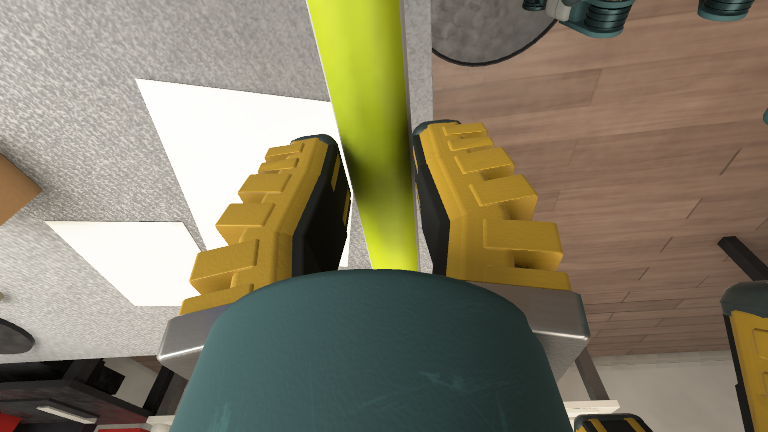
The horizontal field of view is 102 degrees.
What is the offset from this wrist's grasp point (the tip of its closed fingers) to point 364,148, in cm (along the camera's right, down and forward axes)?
(-0.5, -1.1, -0.5)

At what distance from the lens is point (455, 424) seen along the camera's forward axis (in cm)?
3.4

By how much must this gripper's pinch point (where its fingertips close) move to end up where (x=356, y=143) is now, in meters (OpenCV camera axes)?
(-0.008, -0.013, -0.006)

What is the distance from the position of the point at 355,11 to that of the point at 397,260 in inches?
4.26

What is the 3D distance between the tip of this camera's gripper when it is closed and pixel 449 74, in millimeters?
1130

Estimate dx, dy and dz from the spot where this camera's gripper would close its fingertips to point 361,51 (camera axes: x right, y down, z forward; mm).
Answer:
(-5, -34, -28)

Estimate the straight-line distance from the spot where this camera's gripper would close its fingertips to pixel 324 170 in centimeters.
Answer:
2.3

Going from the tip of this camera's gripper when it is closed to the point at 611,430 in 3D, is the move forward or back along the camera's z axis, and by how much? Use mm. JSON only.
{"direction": "forward", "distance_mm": 35}

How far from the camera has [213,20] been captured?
34.9cm

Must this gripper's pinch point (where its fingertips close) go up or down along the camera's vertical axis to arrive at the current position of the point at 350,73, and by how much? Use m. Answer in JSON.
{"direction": "up", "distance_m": 0.030}

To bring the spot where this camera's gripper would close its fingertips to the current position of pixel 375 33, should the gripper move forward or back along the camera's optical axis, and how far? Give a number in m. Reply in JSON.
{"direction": "back", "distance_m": 0.030}

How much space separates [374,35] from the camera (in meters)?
0.09

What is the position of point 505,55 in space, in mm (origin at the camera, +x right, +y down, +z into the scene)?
(411, -543, 1067)

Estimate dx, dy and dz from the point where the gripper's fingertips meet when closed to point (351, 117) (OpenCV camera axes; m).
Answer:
(-0.009, -0.020, -0.013)

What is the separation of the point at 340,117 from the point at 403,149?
0.03m

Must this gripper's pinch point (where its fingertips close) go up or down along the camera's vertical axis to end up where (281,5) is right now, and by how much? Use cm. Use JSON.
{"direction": "up", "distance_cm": 21.3}

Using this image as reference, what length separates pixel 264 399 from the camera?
0.04 metres

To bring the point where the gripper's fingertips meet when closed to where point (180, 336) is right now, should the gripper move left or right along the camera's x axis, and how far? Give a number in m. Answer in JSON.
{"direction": "left", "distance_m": 0.037}

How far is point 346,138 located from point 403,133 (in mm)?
20

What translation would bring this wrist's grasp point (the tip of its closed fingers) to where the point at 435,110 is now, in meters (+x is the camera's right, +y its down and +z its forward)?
(0.199, -0.390, 1.088)
